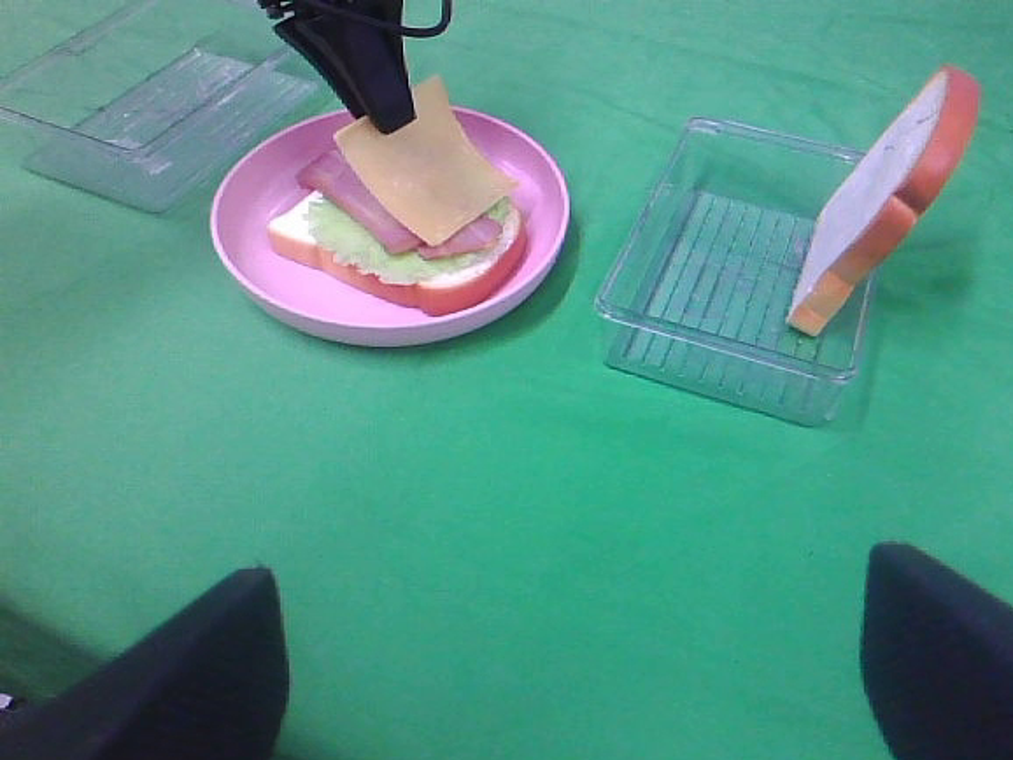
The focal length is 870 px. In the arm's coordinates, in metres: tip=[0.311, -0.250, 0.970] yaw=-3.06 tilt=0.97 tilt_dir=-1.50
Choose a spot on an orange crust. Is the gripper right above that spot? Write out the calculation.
Orange crust: pixel (943, 149)
Spot straight below the gripper: below the image
Gap right in the image ≈ 0.185 m
Gap up in the image ≈ 0.280 m
Image right, in the arm's axes = (cos(yaw), sin(yaw)) = (cos(-3.06), sin(-3.06)) = (-0.997, -0.082)
Image up, in the arm's axes = (-sin(yaw), cos(yaw)) = (0.082, -0.997)
Move = gap right × image right + gap up × image up = 0.185 × (-0.997, -0.082) + 0.280 × (0.082, -0.997) = (-0.161, -0.294) m
New position = tip + move = (0.311, -0.250) + (-0.161, -0.294) = (0.150, -0.544) m
Distance to move = √((-0.161)² + (-0.294)²) = 0.335 m
Lined up (within 0.02 m)? 0.335 ≥ 0.02, so no
